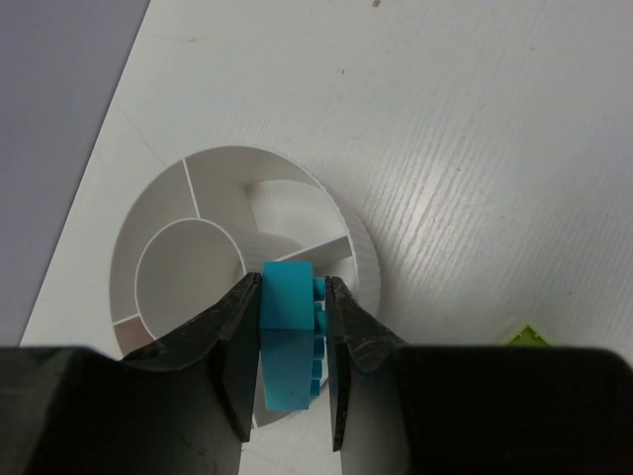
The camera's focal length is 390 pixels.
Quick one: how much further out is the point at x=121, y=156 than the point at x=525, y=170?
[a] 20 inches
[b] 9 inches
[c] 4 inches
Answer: c
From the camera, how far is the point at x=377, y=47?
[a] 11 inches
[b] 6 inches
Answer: a
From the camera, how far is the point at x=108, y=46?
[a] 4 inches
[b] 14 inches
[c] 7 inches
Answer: b
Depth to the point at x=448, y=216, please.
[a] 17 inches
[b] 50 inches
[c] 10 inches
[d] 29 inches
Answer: c
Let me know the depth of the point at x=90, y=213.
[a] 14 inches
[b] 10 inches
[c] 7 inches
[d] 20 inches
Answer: a
